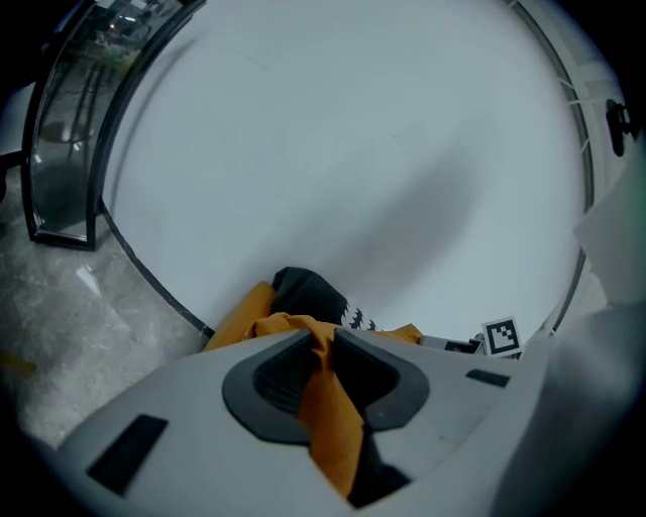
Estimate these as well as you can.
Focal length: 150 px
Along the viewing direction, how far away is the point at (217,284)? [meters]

0.411 m.

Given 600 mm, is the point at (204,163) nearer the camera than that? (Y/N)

Y.

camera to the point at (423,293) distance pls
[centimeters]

43.7 cm.

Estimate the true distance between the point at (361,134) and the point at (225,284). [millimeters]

538 mm.

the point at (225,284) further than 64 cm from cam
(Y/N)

N.

